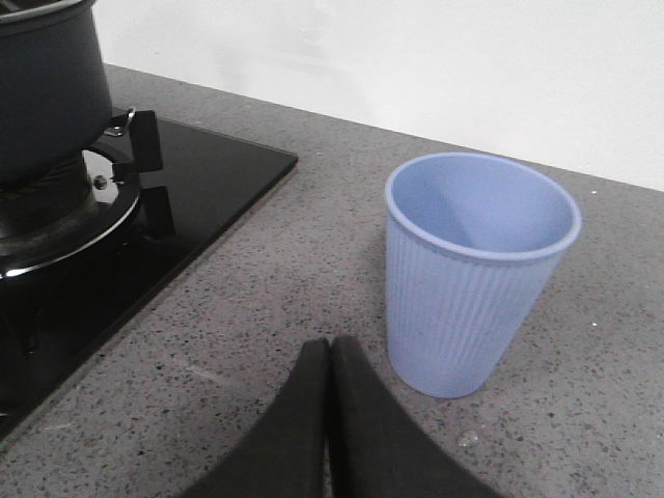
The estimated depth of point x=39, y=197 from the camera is 0.332 meters.
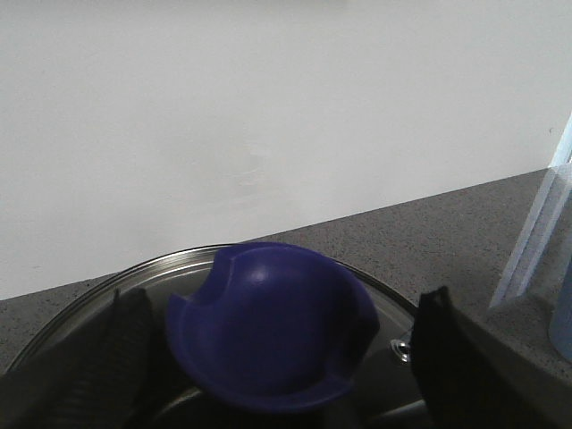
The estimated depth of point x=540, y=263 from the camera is 0.467 meters.
